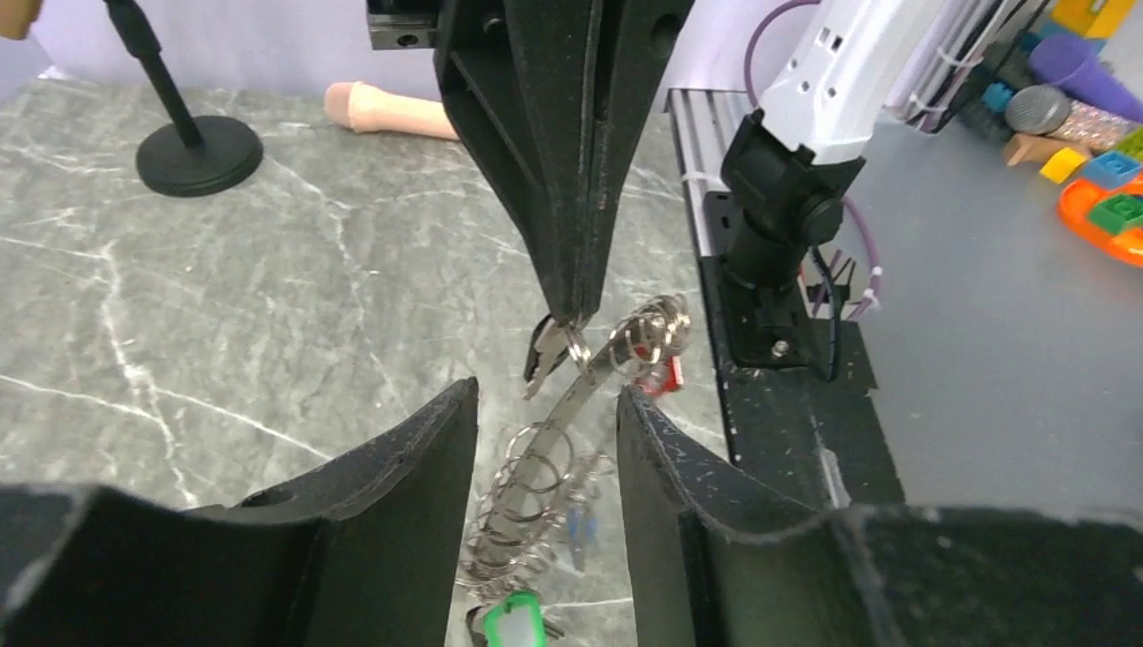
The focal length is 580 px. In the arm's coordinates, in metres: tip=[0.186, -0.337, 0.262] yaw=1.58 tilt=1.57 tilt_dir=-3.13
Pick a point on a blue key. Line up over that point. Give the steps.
Blue key: at (580, 530)
Where the gripper would land: (543, 621)
Gap right in the picture ≈ 0.022 m
Gap up in the picture ≈ 0.054 m
Picture right, in the arm's axes = (cos(yaw), sin(yaw)) = (cos(1.58), sin(1.58)) = (-0.009, 1.000)
Picture up, in the arm's axes = (-sin(yaw), cos(yaw)) = (-1.000, -0.009)
Move = gap right × picture right + gap up × picture up = 0.022 × (-0.009, 1.000) + 0.054 × (-1.000, -0.009) = (-0.054, 0.022) m
Target = tip + move = (0.186, -0.337) + (-0.054, 0.022) = (0.132, -0.315) m
Distance to move = √((-0.054)² + 0.022²) = 0.058 m
Lined up before the move (within 0.02 m)? 0.058 ≥ 0.02, so no
